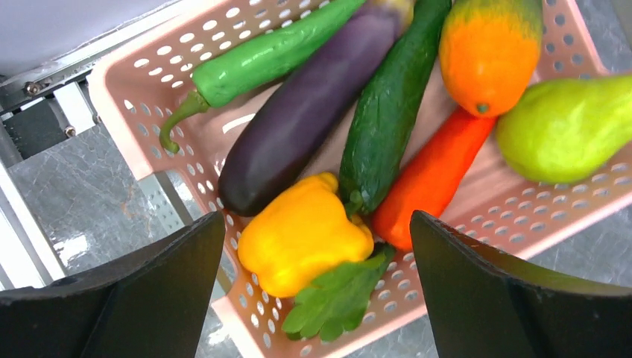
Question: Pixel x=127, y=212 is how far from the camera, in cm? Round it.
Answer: 26 centimetres

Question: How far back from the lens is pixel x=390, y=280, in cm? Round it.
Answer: 22 centimetres

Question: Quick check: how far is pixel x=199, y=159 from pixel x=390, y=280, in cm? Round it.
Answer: 16 centimetres

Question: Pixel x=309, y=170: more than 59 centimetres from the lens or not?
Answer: no

